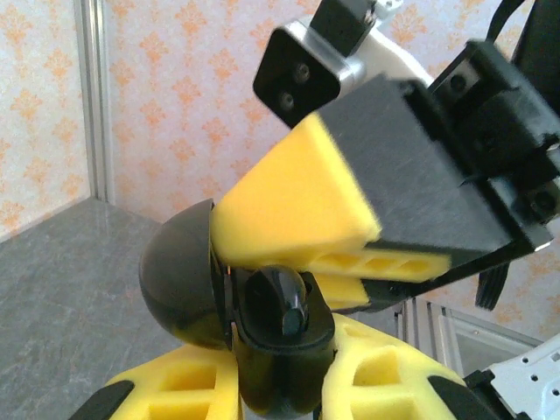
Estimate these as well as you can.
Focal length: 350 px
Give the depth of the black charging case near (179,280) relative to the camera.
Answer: 6.2 centimetres
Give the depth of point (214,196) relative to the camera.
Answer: 74.2 centimetres
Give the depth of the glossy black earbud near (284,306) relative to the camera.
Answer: 6.4 centimetres
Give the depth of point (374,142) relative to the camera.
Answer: 8.2 centimetres
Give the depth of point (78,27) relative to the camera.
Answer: 63.0 centimetres
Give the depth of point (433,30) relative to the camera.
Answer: 50.4 centimetres
